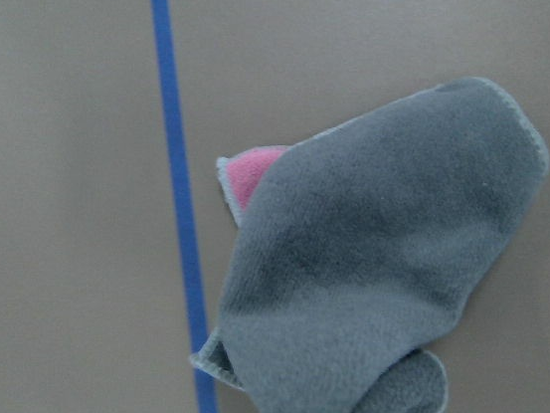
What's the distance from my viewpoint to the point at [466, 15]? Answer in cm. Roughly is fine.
24 cm

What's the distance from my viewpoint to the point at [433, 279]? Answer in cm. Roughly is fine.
21 cm

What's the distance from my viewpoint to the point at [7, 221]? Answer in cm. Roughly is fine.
26 cm

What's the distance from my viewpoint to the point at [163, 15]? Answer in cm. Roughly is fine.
26 cm

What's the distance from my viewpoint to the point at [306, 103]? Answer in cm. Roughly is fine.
24 cm

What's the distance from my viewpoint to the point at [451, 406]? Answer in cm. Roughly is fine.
22 cm

